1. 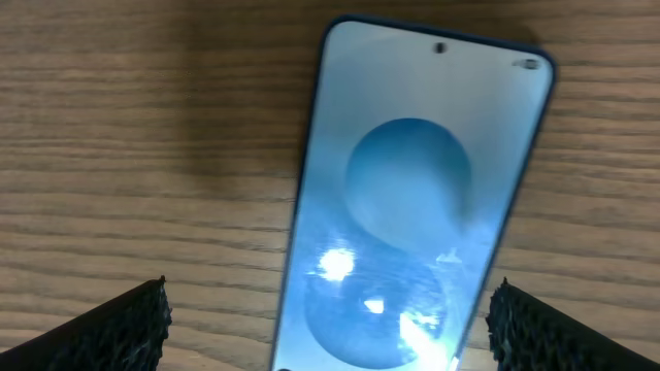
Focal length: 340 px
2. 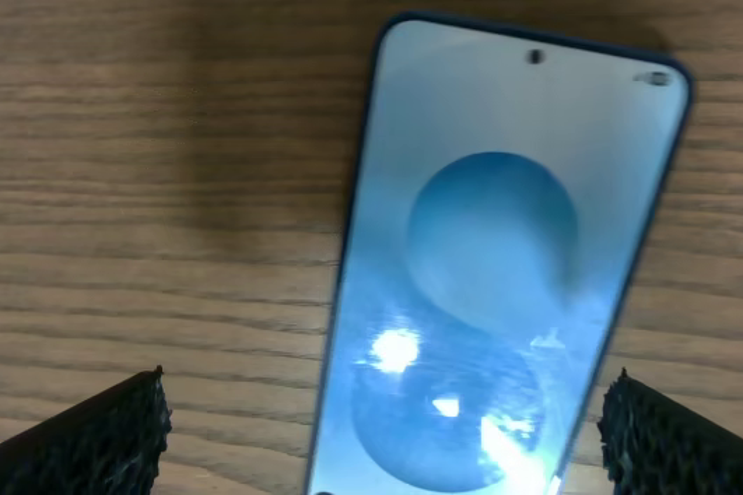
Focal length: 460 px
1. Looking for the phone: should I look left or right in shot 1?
right
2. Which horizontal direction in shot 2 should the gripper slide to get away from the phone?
left
